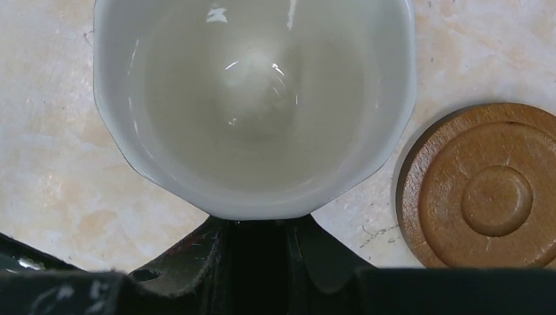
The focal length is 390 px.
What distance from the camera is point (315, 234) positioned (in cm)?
10.0

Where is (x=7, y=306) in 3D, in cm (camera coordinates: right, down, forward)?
(-2.2, 1.2, 3.2)

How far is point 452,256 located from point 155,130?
0.187 meters

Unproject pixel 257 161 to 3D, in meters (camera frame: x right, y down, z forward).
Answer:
(-0.006, 0.001, 0.124)

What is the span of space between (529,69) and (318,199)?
184 millimetres

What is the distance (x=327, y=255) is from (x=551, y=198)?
19.1 cm

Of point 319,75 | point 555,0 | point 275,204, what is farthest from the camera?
point 555,0

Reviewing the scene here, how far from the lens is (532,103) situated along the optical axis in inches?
8.54

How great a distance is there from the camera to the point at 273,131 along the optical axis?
5.20 inches

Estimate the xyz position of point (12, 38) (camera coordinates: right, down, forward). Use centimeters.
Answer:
(-14.9, -6.7, 21.2)

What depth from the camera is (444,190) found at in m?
0.216

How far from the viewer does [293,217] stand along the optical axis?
0.103 m

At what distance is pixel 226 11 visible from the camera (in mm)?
119

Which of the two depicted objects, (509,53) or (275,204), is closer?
(275,204)

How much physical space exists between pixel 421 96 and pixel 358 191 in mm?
64

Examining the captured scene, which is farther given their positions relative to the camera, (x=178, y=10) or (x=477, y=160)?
(x=477, y=160)

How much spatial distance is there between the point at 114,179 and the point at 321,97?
14.8 centimetres

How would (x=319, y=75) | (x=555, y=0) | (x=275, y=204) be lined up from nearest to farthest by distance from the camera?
1. (x=275, y=204)
2. (x=319, y=75)
3. (x=555, y=0)

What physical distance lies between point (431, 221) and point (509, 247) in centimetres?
4.8

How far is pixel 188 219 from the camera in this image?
225 millimetres

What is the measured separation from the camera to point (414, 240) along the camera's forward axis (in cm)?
21.8

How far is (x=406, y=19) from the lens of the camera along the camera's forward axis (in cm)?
10.2

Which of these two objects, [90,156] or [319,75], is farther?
[90,156]
